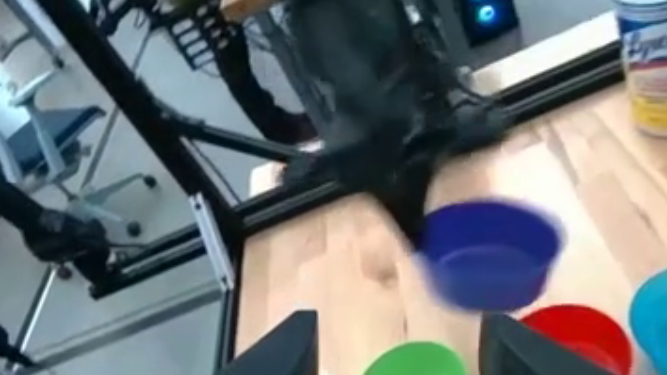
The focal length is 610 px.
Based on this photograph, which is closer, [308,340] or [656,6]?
[308,340]

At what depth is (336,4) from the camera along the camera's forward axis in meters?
0.374

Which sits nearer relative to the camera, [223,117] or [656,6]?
[656,6]

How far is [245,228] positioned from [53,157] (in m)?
2.049

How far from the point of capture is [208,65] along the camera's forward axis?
7.438 ft

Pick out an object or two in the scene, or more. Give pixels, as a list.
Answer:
- bowl (488, 253)

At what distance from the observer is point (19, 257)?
3298mm

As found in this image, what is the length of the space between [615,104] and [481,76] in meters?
0.240

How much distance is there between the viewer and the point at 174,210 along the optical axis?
283.2cm

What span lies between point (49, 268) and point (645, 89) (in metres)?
2.982

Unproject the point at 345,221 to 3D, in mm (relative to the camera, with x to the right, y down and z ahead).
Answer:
(18, 50, 882)

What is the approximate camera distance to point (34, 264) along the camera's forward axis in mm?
3145

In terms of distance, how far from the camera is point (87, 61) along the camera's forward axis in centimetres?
78.2

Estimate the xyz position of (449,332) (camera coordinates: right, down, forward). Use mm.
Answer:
(127, 159, 653)

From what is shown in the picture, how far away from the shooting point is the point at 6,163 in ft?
8.662

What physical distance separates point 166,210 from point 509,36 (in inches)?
68.15

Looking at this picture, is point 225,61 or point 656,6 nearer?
point 656,6

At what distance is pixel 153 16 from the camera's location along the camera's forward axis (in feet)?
6.988
